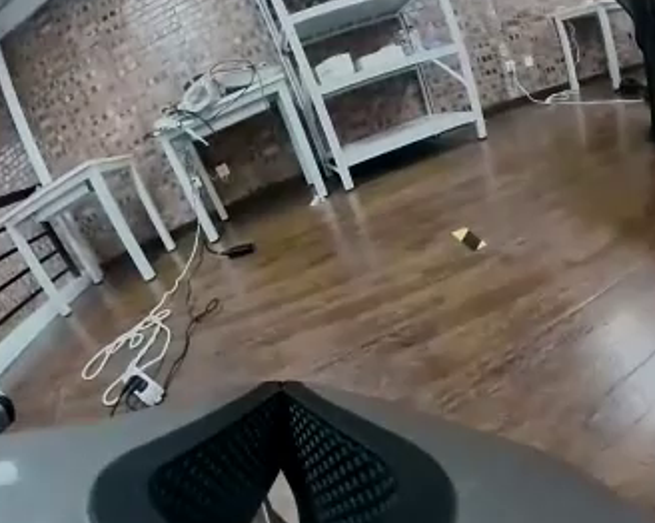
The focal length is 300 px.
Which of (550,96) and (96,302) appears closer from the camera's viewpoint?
(96,302)

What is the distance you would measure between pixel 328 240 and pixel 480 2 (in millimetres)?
2417

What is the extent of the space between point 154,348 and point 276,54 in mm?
1989

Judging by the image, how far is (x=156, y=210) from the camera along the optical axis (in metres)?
1.92

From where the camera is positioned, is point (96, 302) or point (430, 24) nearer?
point (96, 302)

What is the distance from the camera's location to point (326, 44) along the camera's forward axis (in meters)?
1.83

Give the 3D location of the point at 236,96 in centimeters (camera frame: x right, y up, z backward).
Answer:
(-45.8, 85.8, -138.9)

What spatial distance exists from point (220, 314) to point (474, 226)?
0.85 meters

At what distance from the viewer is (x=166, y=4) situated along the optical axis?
152.1 cm

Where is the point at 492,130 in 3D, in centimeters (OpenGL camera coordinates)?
(108.0, 82.2, -175.6)

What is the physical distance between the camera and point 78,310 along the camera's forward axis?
5.024ft

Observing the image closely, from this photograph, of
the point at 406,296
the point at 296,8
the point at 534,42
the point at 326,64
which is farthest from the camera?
the point at 534,42

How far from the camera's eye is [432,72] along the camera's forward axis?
201.9 cm

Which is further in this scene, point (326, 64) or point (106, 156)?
point (106, 156)

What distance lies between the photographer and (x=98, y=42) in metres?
1.51

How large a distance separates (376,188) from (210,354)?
1140 millimetres

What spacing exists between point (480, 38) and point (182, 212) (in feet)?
9.02

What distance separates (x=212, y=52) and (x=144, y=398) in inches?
84.19

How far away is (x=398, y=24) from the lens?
1842 millimetres

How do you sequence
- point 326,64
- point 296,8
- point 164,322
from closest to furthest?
1. point 164,322
2. point 326,64
3. point 296,8

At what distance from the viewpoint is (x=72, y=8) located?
1340 mm

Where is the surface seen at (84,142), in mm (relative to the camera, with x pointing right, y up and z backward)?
(-1854, 910, -1783)

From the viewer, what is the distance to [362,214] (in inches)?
50.80
